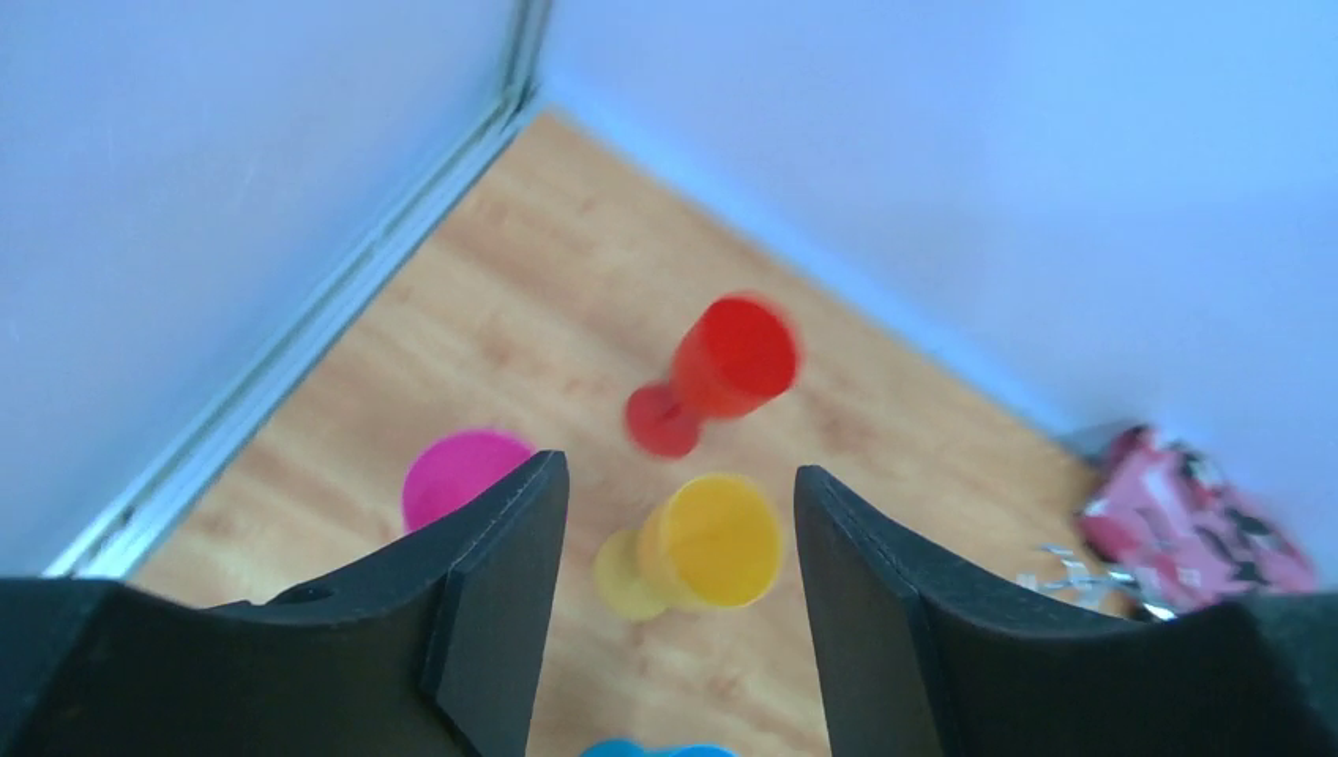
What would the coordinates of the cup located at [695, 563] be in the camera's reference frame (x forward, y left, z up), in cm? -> (43.1, -0.9, -11.3)
